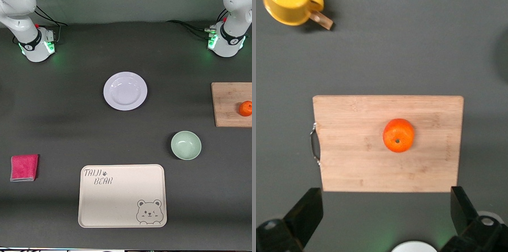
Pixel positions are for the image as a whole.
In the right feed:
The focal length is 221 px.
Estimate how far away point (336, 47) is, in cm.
46.6
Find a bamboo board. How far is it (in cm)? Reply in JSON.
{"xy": [348, 149], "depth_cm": 51.7}
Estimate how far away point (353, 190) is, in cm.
54.5
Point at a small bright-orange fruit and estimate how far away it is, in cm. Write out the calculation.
Pixel: (399, 135)
Edges: (398, 118), (398, 152)
Size in the image = 152 - 118 = 34 px
Physical size ~ 7.3 cm
Depth = focal length * physical size / size in the image = 221 * 7.3 / 34 = 47.4 cm
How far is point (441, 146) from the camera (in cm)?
51.1
